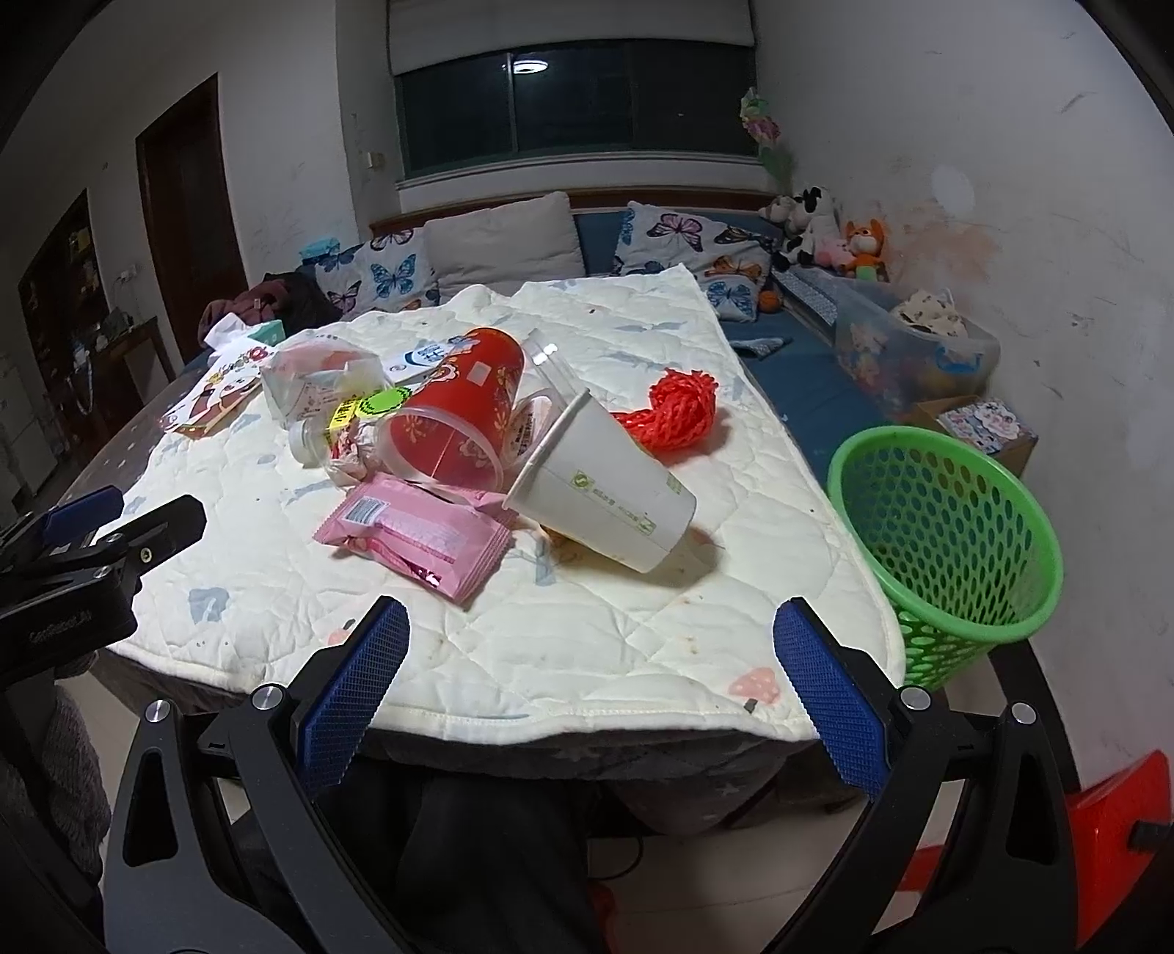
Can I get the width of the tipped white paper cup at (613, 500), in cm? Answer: roughly 5.7 cm
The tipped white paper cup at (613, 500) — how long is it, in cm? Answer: I make the tipped white paper cup at (613, 500) about 8.7 cm.
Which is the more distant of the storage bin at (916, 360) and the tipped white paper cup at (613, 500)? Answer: I'd go with the storage bin.
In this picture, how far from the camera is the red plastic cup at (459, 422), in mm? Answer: Approximately 249 mm.
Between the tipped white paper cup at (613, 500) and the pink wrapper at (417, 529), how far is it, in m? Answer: Best guess: 0.118 m.
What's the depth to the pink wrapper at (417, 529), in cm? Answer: Approximately 24.9 cm.
